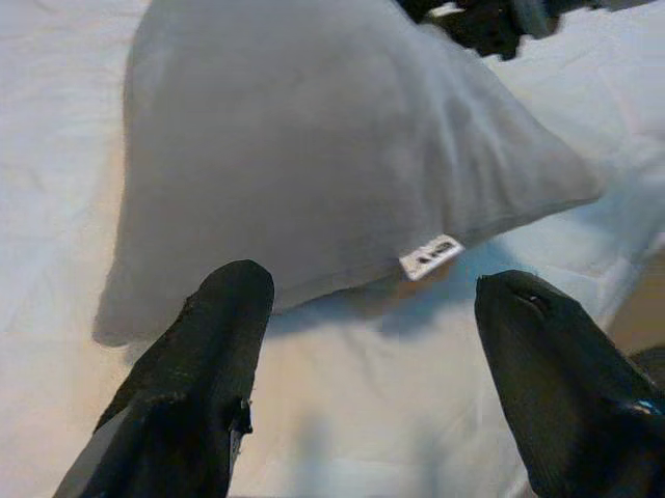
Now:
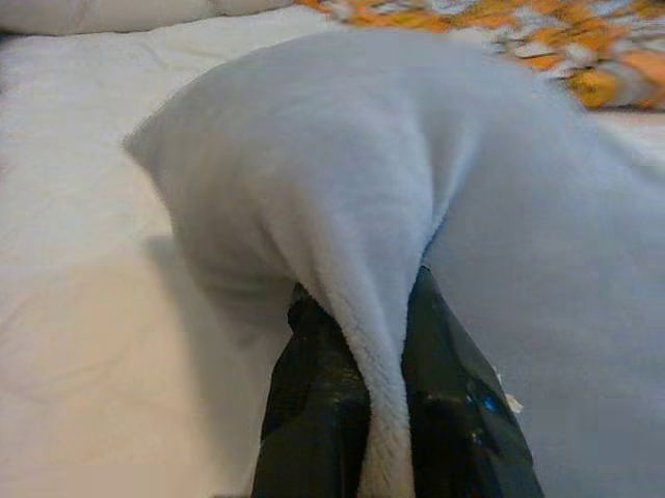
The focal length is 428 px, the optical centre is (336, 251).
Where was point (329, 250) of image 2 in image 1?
moved
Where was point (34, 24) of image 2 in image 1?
out of view
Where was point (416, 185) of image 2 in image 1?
moved
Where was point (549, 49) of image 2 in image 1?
out of view
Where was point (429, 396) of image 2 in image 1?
on the gripper
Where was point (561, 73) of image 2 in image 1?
out of view
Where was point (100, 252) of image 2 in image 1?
out of view
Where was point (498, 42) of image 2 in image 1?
out of view
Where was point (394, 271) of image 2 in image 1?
moved
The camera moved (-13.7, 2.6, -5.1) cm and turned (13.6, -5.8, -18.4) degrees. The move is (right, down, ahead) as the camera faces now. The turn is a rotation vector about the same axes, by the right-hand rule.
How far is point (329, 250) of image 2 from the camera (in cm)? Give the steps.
Match in image 1: it moved, so can't triangulate
Depth by eye ≈ 6.7 cm
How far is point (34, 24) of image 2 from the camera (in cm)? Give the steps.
Match in image 1: out of view, so can't triangulate
Depth by eye ≈ 80.9 cm
